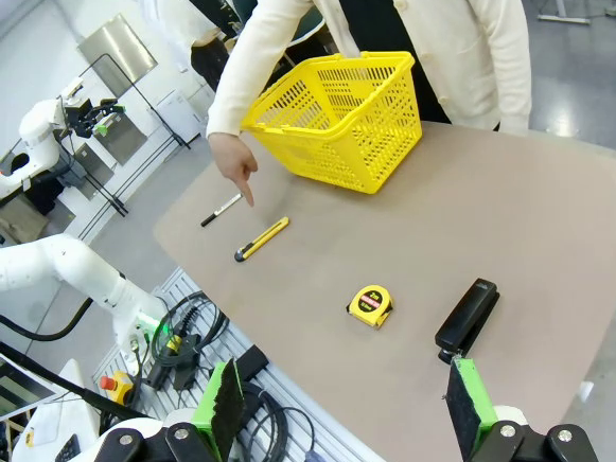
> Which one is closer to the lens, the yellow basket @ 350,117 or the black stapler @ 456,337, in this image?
the black stapler
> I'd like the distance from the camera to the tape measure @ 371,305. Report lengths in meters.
0.566 m
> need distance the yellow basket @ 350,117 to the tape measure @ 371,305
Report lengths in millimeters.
298 mm
